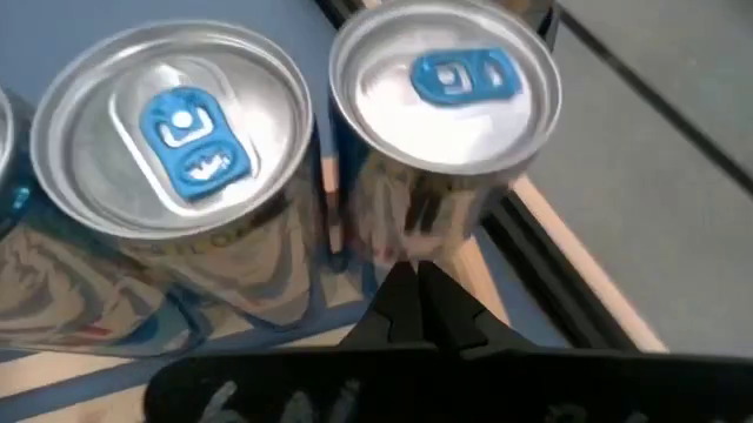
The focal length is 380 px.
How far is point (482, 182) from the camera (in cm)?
7.7
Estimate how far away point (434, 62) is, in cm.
8.0
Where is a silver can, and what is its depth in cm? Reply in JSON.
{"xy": [173, 147], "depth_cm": 7.3}
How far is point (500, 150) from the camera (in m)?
0.076
